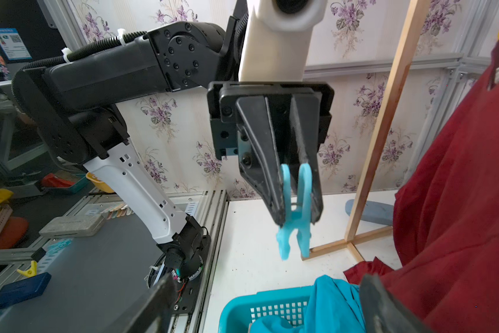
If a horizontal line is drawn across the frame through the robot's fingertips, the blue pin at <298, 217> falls above it.
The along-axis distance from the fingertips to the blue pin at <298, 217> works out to 3 cm.
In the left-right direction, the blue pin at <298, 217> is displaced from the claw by 2 cm to the right.
